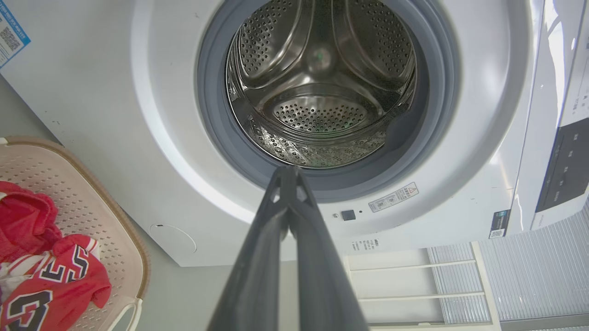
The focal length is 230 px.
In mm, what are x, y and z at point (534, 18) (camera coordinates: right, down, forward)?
(244, -143, 212)

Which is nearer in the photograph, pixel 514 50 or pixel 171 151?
pixel 514 50

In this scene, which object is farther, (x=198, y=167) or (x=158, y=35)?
(x=198, y=167)

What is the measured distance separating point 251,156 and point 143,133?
17.2 cm

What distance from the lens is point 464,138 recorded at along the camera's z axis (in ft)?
0.998

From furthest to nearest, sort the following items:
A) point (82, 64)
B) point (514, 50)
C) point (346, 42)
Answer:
1. point (346, 42)
2. point (82, 64)
3. point (514, 50)

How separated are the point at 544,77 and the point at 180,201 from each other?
1.843ft

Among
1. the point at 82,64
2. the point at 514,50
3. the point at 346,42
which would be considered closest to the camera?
the point at 514,50

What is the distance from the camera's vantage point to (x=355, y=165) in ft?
1.373

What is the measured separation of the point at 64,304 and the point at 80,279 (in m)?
0.033

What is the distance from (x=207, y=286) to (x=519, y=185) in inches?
30.76

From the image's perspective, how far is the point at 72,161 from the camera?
316mm

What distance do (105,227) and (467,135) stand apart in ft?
1.860

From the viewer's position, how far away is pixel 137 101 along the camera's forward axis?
1.071ft

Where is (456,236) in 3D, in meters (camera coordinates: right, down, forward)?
(0.282, 0.134, 0.385)

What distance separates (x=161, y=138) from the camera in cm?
36.5

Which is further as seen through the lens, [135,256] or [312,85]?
[312,85]

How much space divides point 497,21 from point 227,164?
40.2 cm

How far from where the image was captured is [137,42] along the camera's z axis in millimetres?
285

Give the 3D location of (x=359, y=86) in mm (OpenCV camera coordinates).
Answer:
(192, -210, 654)

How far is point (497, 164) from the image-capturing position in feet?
0.992

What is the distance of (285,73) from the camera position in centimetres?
67.2

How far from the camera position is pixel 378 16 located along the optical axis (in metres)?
0.539
